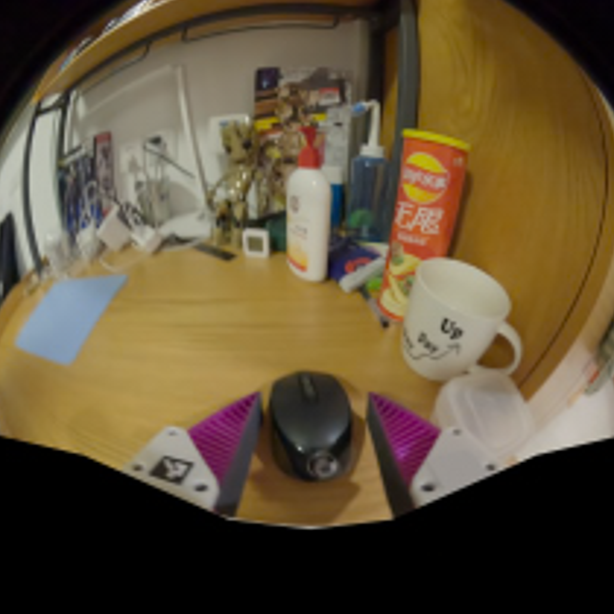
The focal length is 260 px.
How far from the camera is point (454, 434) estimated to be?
93 mm

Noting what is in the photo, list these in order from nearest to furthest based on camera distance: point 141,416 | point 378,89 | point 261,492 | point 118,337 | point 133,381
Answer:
1. point 261,492
2. point 141,416
3. point 133,381
4. point 118,337
5. point 378,89

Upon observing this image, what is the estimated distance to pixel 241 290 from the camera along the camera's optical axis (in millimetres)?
333

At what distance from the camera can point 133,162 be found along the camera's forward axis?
445 millimetres

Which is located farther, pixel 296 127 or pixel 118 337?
pixel 296 127

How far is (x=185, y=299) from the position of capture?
315mm

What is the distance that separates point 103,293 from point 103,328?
100 millimetres

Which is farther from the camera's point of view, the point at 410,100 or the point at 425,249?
the point at 410,100

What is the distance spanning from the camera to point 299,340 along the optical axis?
26.4 centimetres

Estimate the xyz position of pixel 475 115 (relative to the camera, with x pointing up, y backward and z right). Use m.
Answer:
(0.207, -0.167, 0.184)

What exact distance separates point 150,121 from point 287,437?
692 mm

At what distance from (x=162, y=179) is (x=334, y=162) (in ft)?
1.24

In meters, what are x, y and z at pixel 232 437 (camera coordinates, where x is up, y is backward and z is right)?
(-0.060, -0.104, -0.035)

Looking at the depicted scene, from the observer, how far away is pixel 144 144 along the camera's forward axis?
0.43 metres

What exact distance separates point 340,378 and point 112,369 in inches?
9.62

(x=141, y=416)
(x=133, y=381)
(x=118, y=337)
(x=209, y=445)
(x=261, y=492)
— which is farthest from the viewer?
(x=118, y=337)

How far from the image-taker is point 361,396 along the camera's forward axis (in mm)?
210

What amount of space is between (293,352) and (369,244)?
0.25 m

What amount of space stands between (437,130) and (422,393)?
0.33 meters

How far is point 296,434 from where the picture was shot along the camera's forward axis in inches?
5.83

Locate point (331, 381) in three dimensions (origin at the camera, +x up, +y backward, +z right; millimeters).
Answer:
(-58, -193, 19)

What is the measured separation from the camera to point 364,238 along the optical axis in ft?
1.47

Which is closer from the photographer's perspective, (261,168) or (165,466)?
(165,466)
